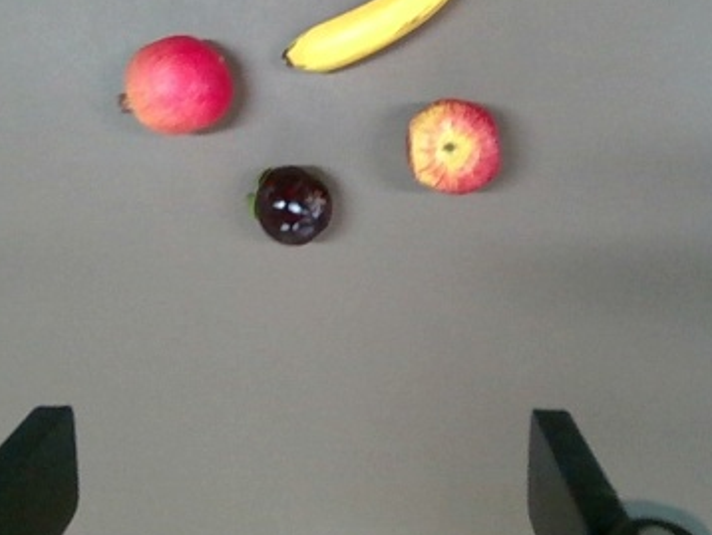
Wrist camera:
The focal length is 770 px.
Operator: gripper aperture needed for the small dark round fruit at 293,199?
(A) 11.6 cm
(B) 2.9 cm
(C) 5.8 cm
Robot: C
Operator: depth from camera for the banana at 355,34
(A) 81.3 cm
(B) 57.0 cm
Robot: B
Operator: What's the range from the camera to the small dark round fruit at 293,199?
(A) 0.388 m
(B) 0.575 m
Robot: B
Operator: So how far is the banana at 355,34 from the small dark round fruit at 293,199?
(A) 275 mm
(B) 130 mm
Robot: B
